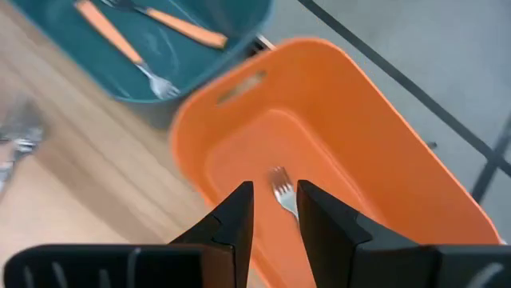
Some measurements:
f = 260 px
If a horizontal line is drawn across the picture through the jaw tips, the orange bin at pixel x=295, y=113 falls above it.
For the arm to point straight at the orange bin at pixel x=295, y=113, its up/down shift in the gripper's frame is 2.7 cm down.
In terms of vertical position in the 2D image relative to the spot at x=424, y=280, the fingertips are further up.
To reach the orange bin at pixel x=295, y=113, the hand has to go right.
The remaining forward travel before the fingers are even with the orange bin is 24.2 cm.
